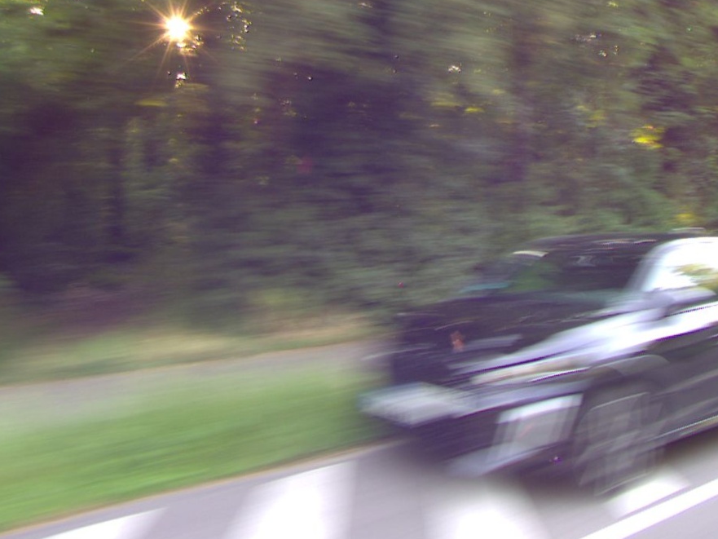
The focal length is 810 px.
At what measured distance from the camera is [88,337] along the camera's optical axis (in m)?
11.0

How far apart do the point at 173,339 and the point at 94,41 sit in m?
8.44

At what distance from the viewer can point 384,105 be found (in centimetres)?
1169

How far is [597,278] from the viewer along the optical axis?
21.4 ft

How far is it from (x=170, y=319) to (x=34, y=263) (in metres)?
8.66

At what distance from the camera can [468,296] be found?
6010 mm

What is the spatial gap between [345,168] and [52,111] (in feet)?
26.6

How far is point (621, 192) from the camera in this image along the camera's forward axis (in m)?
17.5

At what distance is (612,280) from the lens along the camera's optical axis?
647cm

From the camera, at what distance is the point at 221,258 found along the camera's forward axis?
1183 centimetres

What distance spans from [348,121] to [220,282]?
2839 millimetres

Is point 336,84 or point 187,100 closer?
point 336,84

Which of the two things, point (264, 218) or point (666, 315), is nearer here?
point (666, 315)

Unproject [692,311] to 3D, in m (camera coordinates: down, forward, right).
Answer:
(0.25, 5.18, 2.10)

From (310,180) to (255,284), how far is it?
197 centimetres

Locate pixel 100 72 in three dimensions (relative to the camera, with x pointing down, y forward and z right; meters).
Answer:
(-4.11, 17.13, -5.58)

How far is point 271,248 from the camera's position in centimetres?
1153

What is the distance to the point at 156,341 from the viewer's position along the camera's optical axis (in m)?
9.53

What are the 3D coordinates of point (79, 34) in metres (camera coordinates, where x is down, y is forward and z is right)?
(-4.46, 15.61, -5.53)

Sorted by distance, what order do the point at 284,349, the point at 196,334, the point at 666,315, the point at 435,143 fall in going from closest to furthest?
the point at 666,315 → the point at 284,349 → the point at 196,334 → the point at 435,143

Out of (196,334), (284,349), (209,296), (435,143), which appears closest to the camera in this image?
(284,349)

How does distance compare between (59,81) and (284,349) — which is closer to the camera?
(284,349)

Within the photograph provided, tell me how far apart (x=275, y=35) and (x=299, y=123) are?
3.62 meters
